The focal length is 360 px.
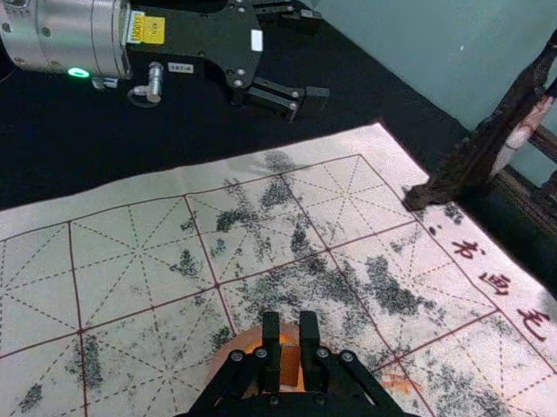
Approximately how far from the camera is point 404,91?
1.615 feet

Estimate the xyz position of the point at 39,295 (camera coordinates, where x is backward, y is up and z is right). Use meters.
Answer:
(-0.253, -0.063, -0.175)

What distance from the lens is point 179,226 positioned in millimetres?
305

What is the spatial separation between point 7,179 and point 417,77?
0.50 meters

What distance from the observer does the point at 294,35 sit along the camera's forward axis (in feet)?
1.91

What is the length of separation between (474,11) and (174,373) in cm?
47.4

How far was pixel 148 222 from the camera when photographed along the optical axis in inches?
11.93

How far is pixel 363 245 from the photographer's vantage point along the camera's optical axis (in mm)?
310

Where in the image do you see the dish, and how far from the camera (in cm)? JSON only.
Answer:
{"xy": [234, 342], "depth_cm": 23.1}

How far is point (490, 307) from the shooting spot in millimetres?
278

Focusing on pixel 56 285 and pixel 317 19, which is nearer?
pixel 56 285

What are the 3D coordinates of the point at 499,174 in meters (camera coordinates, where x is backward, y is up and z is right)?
(-0.295, 0.028, 0.184)

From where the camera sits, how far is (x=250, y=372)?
125mm

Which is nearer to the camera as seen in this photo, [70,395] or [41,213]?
[70,395]

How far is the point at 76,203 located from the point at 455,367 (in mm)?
328

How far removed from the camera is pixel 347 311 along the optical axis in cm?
26.8

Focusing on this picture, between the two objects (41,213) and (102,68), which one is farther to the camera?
(41,213)

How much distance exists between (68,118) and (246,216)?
236 mm

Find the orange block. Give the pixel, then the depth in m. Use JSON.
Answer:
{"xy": [291, 363], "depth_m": 0.146}
